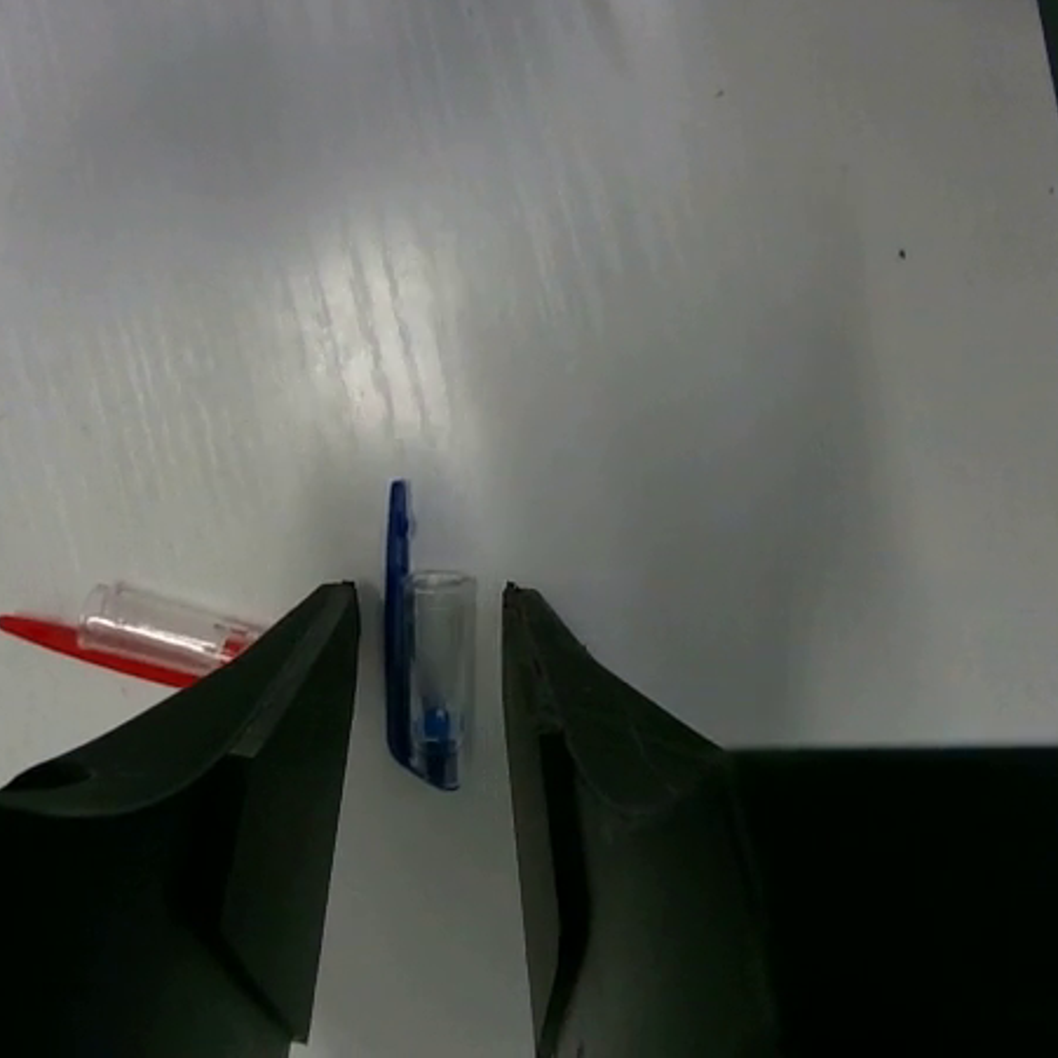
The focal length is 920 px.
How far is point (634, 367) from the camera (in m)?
0.14
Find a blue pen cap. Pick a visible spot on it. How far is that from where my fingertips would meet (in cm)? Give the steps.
Where the fingertips would meet: pixel (422, 610), depth ≈ 14.9 cm
Blue pen cap: pixel (437, 594), depth ≈ 15.1 cm
Ahead = object depth − fingertip depth = 15.1 − 14.9 = 0.2 cm
Right of the fingertips ≈ 0.2 cm
Down from the fingertips ≈ -0.2 cm
Total distance = √(ahead² + right² + down²) = √(0.2² + 0.2² + (-0.2)²) = 0.3 cm
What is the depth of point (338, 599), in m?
0.14
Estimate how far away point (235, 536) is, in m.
0.15
